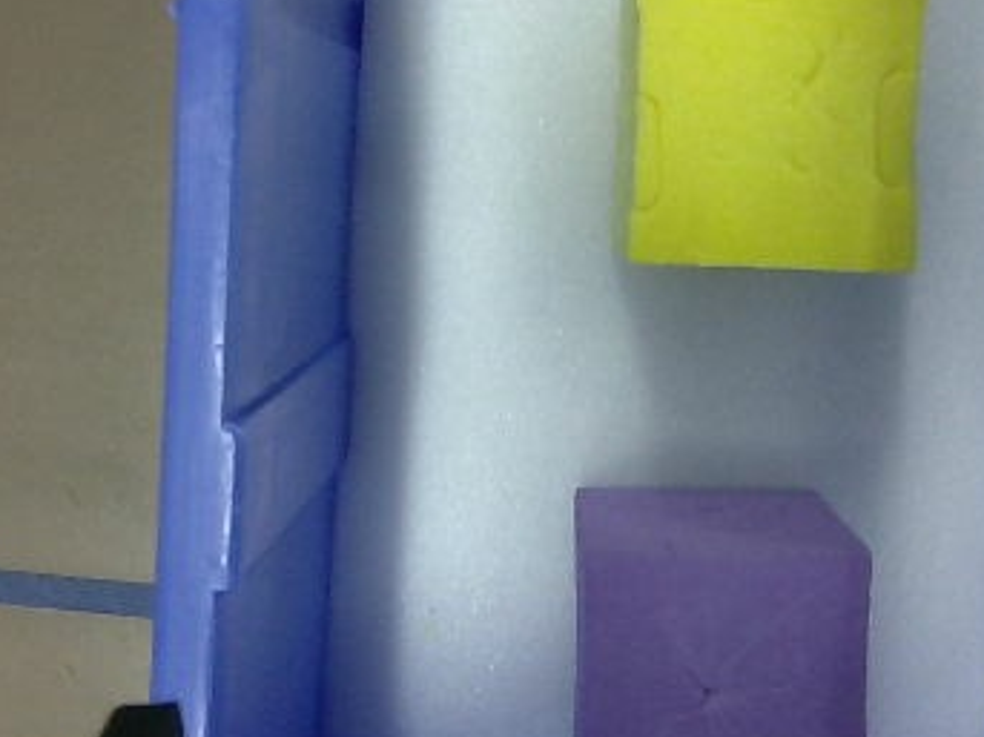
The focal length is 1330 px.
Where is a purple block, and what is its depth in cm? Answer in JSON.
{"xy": [724, 661], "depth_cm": 27.2}
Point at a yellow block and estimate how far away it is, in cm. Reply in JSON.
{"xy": [778, 116], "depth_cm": 26.9}
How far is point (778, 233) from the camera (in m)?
0.269
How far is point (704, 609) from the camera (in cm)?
27.2
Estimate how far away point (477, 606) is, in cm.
33.6
